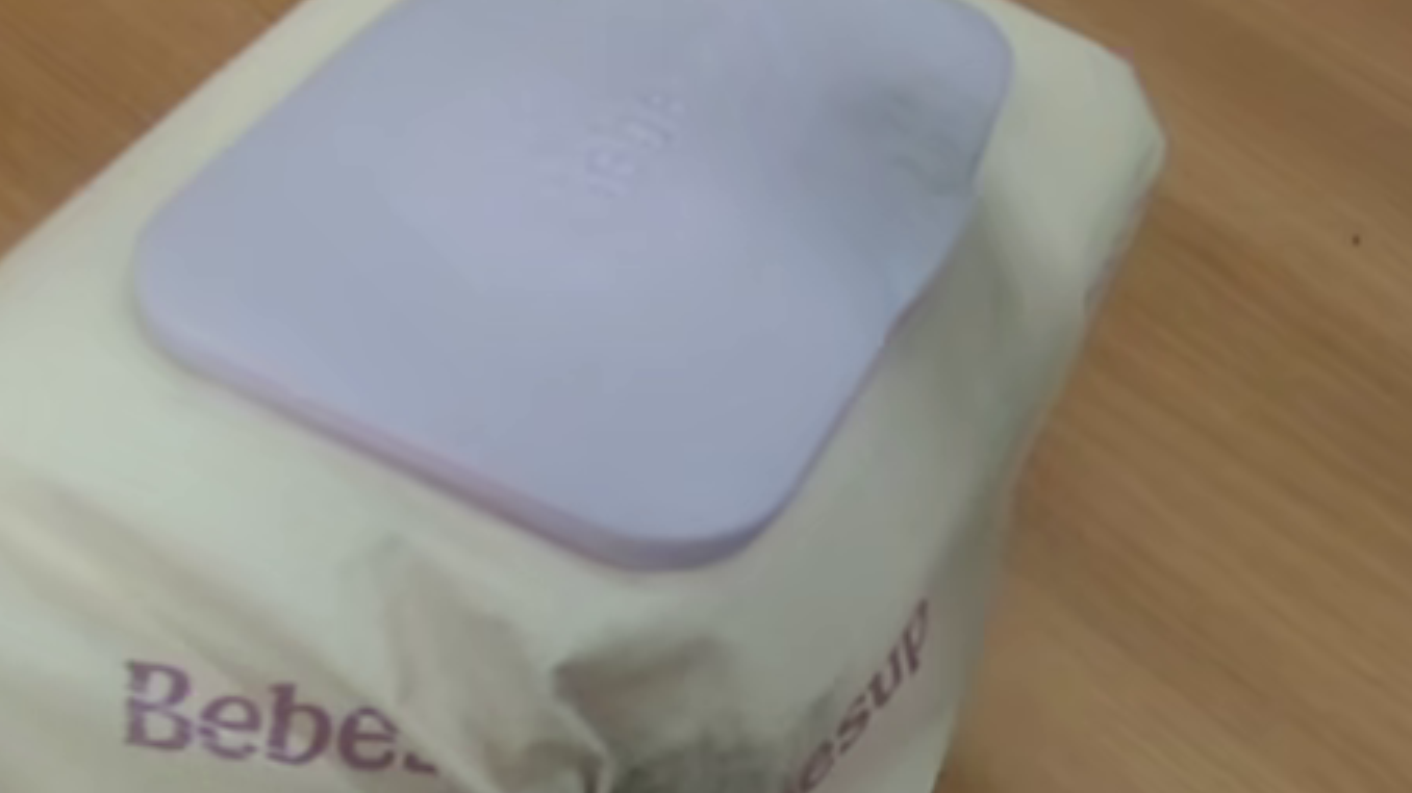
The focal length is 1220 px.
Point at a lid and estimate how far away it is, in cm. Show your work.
Pixel: (582, 241)
Opposite edges: (326, 64), (886, 332)
Apparent size = sqrt((886 - 326)^2 + (332 - 64)^2) = 621 px
Actual size: about 7.0 cm
Depth = focal length * actual size / apparent size = 1220 * 7.0 / 621 = 13.8 cm
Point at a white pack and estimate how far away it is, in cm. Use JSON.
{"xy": [535, 482], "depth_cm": 11.2}
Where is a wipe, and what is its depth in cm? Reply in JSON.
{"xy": [145, 669], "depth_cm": 11.3}
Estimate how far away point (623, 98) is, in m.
0.141
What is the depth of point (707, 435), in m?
0.120
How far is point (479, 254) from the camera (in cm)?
12.4
